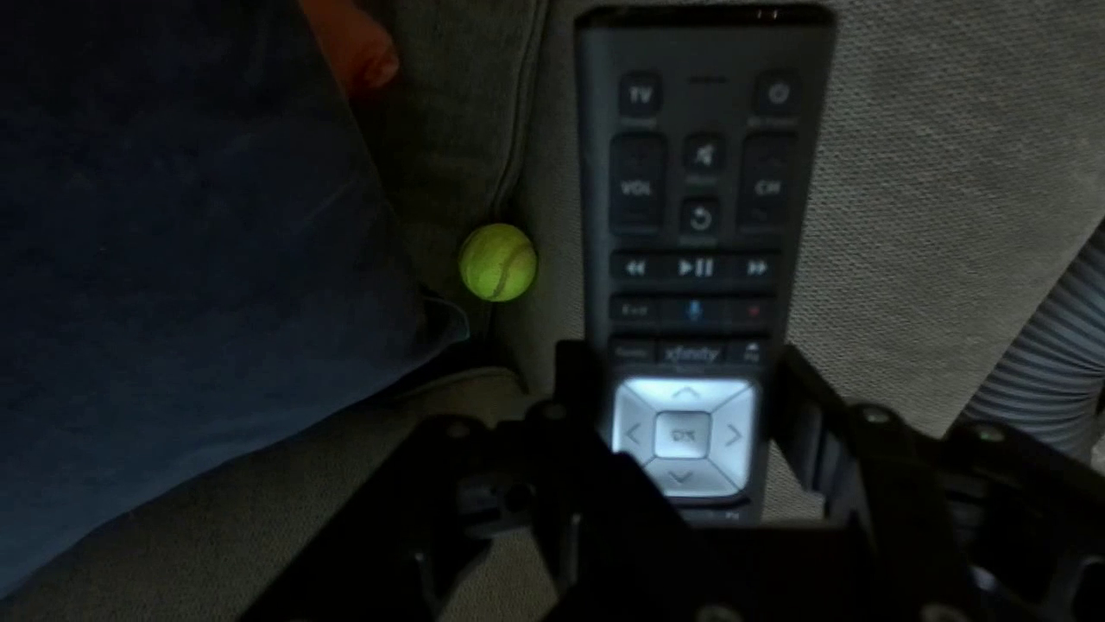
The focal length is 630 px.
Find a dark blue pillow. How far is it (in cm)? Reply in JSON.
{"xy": [217, 312], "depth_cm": 25.9}
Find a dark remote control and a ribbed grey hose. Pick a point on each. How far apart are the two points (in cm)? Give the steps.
Dark remote control: pixel (700, 76), depth ~ 11.6 cm
Ribbed grey hose: pixel (1038, 394), depth ~ 62.1 cm
Offset across the image ~ 46.1 cm
Depth offset = 62.1 - 11.6 = 50.5 cm
Straight-line distance = sqrt(offset across the image**2 + depth offset**2) = sqrt(46.1**2 + 50.5**2) = 68.4 cm
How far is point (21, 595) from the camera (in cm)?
35.3
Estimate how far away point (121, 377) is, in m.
0.247
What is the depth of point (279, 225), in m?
0.266
